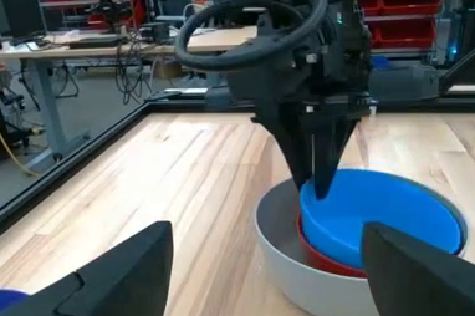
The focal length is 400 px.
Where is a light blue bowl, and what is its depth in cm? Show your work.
Pixel: (372, 195)
Edges: (304, 226), (449, 203)
Span in pixels = √((449 - 304)² + (226 - 203)²) = 147 px
Actual span ≈ 11.6 cm
Depth = focal length × actual span / span in pixels = 400 × 11.6 / 147 = 31.6 cm
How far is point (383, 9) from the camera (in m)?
4.310
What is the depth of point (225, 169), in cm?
54.8
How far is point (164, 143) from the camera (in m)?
0.652
